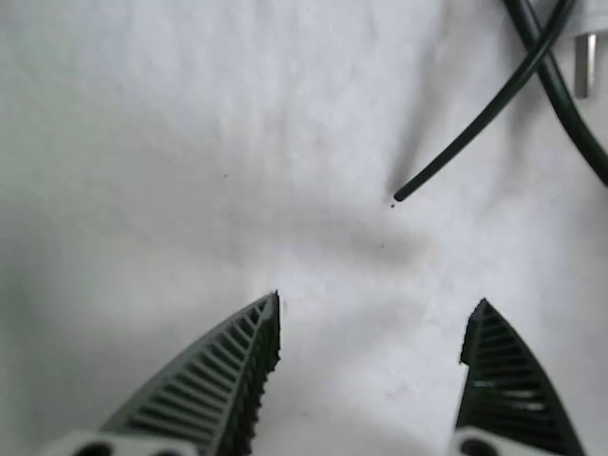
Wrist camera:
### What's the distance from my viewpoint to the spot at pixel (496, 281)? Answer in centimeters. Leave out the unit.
13.9

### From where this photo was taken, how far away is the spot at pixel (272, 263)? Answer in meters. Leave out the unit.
0.140

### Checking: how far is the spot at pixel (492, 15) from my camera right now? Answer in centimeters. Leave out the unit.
11.5

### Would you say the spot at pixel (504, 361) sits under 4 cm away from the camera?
no

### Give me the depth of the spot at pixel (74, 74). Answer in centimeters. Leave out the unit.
12.4

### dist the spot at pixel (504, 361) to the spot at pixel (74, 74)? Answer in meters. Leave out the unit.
0.135

